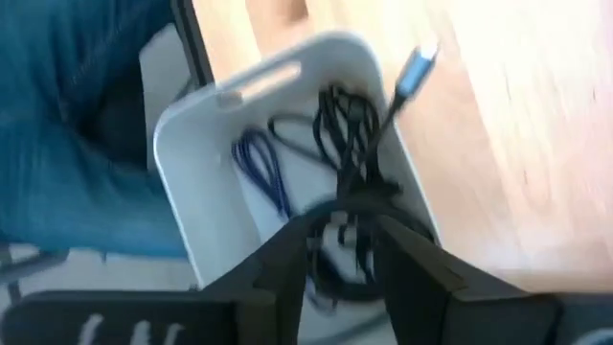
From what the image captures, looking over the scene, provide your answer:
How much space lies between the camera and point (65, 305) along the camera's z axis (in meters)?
0.036

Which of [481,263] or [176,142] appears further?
[481,263]

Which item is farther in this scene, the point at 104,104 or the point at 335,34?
the point at 104,104

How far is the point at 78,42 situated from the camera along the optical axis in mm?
547

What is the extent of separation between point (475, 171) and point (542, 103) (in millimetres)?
59

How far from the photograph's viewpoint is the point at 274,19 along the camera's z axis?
0.799 feet

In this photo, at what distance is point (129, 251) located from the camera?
50.5 cm

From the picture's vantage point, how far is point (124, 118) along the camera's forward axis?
25.22 inches

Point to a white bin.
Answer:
(278, 71)

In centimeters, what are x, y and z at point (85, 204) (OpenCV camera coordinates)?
(-35.2, 4.7, 48.6)

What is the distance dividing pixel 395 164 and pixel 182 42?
207 mm

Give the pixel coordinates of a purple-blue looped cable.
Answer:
(261, 172)

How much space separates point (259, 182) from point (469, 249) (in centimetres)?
15.9

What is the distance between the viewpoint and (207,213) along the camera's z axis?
8.04 inches

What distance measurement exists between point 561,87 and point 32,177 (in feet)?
2.246

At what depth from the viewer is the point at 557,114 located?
0.198 meters

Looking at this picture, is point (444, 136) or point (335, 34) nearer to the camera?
point (335, 34)

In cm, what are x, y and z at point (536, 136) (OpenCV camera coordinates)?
(15.0, -2.5, 20.2)

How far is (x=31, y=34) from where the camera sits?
52.3cm
